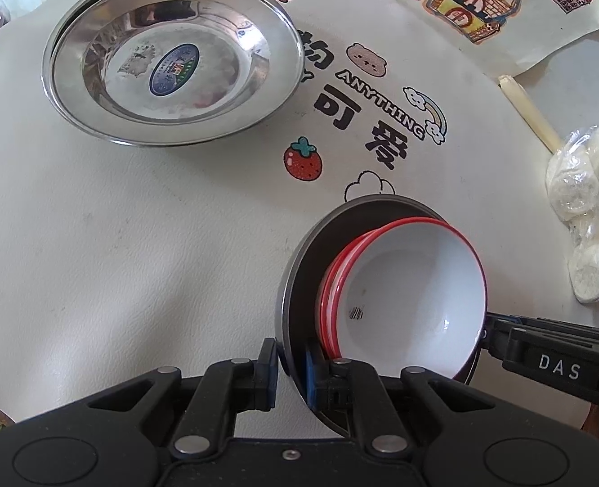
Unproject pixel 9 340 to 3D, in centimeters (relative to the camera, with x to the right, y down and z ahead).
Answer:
(-16.0, 5.0, 12.8)

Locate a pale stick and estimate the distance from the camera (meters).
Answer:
(531, 114), 0.314 meters

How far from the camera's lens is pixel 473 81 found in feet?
1.007

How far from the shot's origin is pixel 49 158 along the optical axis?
0.507ft

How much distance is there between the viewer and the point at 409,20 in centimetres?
29.3

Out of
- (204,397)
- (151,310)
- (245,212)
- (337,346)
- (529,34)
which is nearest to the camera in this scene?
(204,397)

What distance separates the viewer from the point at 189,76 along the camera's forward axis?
0.608 feet

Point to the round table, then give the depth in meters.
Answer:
[63,236], 0.151 meters

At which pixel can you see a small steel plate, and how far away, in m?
(228, 69), 0.194 m

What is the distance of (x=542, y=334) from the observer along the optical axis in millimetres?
108

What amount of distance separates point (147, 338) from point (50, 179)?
4.31 inches

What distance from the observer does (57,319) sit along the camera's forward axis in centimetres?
14.2

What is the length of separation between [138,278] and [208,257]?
0.133 feet

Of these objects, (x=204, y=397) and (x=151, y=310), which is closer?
(x=204, y=397)

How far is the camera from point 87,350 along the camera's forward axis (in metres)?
0.144

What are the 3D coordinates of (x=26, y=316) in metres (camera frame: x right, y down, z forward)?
(-0.149, 0.037, 0.135)

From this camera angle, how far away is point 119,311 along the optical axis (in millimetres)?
155

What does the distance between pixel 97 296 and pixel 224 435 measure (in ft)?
0.427

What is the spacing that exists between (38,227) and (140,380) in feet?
0.427

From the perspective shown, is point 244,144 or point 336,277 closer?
point 336,277

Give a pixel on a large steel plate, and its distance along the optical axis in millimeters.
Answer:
(173, 65), 184 millimeters
